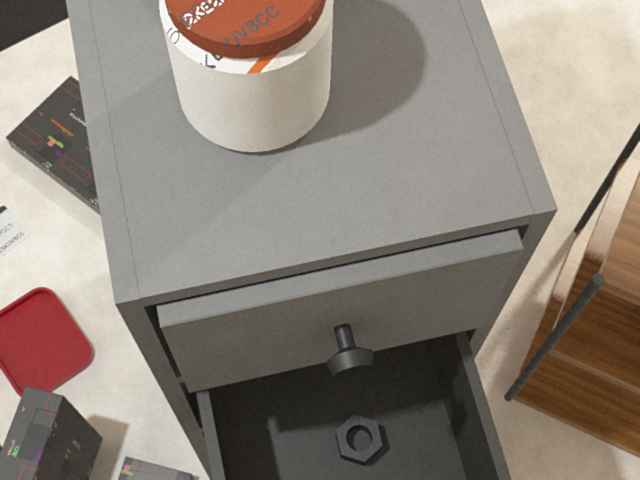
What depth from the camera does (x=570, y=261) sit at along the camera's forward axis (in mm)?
1136

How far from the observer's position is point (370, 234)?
49.8cm

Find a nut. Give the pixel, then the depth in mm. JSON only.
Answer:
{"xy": [358, 425], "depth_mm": 741}

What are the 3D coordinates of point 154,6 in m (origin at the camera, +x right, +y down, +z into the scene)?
(-0.095, -0.134, 0.554)

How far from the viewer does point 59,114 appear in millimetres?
1193

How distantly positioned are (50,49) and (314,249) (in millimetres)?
881

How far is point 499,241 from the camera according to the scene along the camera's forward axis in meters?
0.51

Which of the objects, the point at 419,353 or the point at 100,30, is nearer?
the point at 100,30

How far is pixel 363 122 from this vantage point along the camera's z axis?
1.722 feet

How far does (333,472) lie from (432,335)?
17.6 cm

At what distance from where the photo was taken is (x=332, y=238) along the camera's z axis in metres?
0.50

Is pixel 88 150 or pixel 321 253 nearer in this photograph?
pixel 321 253

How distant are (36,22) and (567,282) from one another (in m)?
1.67

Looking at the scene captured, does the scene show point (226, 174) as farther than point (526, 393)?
No

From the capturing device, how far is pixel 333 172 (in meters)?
0.51

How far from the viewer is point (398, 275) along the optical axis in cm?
50.6

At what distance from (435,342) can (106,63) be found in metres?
0.34

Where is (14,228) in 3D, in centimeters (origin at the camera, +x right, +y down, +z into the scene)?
(-36.6, -1.4, 115.9)
